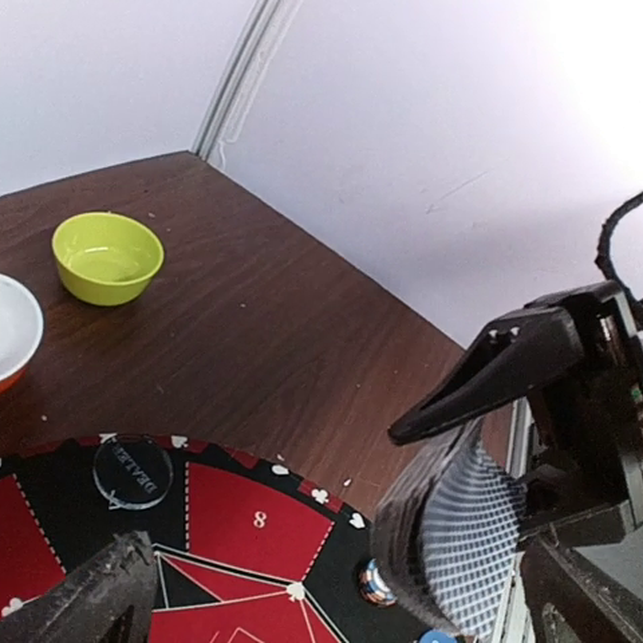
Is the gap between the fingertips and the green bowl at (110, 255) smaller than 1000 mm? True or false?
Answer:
true
